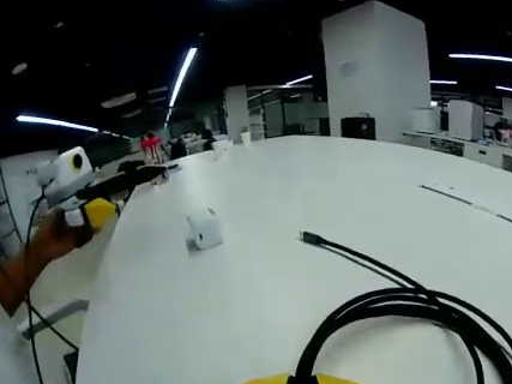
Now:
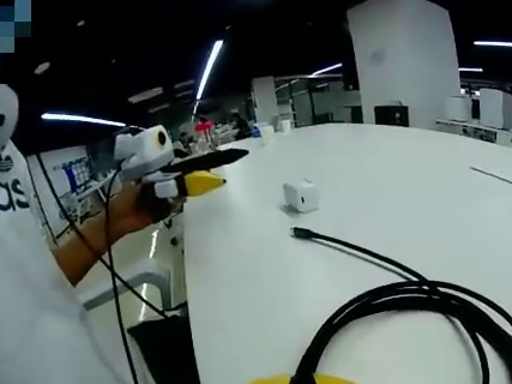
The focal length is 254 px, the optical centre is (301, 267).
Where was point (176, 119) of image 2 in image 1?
[148, 126]
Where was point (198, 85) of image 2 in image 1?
[171, 93]
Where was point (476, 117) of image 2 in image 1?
[444, 128]
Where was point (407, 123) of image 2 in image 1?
[373, 135]
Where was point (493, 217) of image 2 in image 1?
[429, 253]
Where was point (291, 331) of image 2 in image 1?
out of view
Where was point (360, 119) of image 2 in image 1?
[327, 131]
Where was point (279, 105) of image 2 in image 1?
[251, 114]
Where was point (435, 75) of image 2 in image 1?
[405, 87]
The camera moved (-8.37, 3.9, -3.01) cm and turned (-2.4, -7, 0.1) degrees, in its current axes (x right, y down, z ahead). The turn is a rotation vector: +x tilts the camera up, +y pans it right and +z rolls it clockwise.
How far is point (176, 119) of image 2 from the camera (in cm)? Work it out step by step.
Match in image 1: (148, 126)
Lens distortion: too large to triangulate
Depth by eye ≈ 562.4 cm
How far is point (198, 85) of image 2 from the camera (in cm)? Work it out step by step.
Match in image 1: (171, 93)
Lens distortion: too large to triangulate
Depth by eye ≈ 494.5 cm
